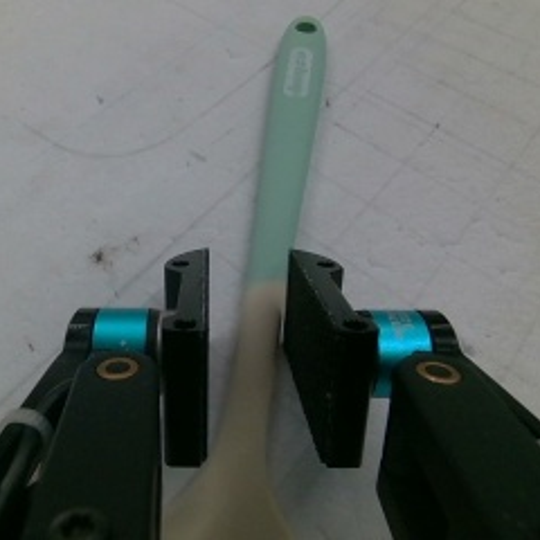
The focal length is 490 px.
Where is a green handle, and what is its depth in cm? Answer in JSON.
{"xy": [300, 61], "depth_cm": 15.4}
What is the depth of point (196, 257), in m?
0.091
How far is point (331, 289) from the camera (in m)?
0.082
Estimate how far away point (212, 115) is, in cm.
15.0
